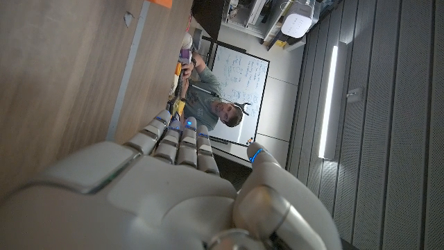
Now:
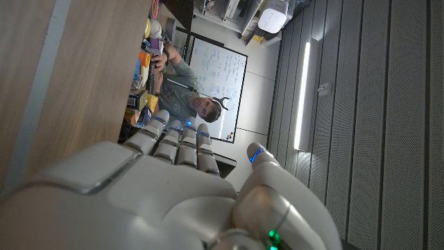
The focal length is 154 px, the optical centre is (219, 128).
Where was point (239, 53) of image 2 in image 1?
[261, 59]
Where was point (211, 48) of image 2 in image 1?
[233, 55]
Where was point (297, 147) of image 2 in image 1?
[322, 155]
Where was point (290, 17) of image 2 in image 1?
[316, 20]
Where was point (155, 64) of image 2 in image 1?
[184, 72]
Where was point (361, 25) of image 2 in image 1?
[399, 26]
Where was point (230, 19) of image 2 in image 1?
[253, 25]
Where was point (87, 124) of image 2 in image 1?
[141, 127]
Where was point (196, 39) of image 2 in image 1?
[219, 46]
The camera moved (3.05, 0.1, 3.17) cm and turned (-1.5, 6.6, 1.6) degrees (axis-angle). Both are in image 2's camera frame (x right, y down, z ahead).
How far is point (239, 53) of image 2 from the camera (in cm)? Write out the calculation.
In image 1: (261, 59)
Lens distortion: small, but non-square pixels can throw off triangulation
Depth by eye ≈ 218.5 cm
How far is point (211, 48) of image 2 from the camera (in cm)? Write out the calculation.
In image 1: (233, 55)
Lens distortion: small, but non-square pixels can throw off triangulation
Depth by eye ≈ 208.6 cm
